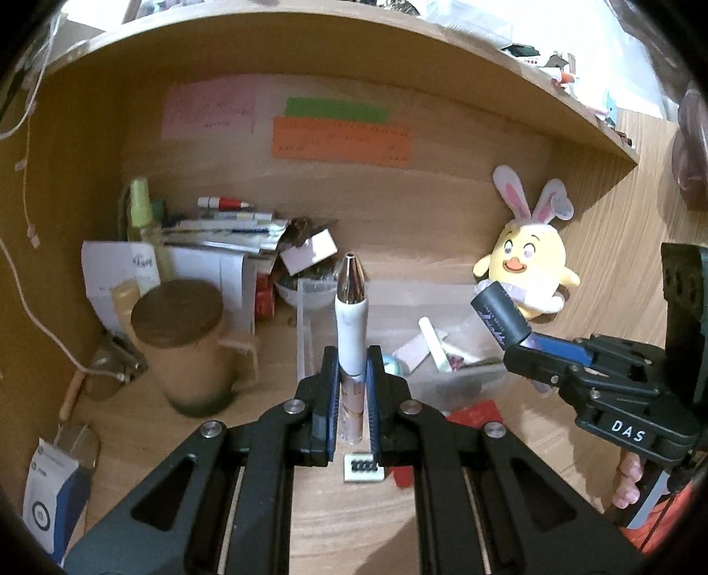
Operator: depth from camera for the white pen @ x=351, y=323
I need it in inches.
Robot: 3.6 in
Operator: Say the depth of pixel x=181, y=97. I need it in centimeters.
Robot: 26.1 cm
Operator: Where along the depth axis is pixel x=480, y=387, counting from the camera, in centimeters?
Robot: 25.5 cm
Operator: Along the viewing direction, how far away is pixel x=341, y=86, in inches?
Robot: 12.2 in
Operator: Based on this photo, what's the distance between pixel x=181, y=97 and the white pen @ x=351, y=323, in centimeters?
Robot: 41.4 cm
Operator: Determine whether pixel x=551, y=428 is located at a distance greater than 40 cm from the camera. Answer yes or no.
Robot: no
